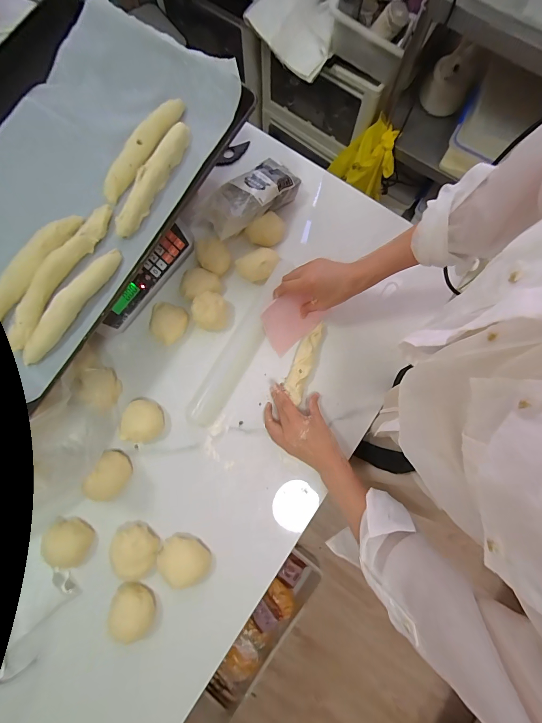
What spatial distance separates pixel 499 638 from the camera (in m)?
0.22

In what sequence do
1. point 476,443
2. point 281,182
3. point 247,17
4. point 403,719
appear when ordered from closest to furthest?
point 476,443 < point 281,182 < point 247,17 < point 403,719

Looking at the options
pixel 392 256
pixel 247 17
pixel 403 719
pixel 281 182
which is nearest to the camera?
pixel 392 256

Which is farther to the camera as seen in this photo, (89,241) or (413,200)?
(413,200)

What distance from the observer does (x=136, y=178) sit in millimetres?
463

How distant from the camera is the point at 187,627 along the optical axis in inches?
18.64

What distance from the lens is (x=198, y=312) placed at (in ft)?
1.75

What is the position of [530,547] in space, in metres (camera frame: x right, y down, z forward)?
(0.127, 0.091, 0.155)

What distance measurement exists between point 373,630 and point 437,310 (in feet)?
4.14

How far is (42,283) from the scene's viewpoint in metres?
0.44

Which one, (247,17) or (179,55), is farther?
(247,17)

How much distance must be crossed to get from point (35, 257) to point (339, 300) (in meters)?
0.44

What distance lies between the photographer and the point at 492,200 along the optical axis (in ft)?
1.11

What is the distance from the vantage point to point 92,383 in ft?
1.66

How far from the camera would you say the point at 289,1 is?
975 millimetres

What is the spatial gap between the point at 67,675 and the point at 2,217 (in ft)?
2.30

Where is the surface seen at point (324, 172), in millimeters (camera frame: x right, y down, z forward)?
(105, -373, 625)

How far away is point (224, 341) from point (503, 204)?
426mm

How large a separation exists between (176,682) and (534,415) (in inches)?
22.65

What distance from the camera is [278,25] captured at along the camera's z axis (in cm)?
98.2

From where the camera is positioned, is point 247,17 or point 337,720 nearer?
point 247,17

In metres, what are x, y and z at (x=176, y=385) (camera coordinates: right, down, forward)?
(-0.172, 0.043, 0.578)

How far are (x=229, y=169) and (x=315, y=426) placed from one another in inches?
20.88
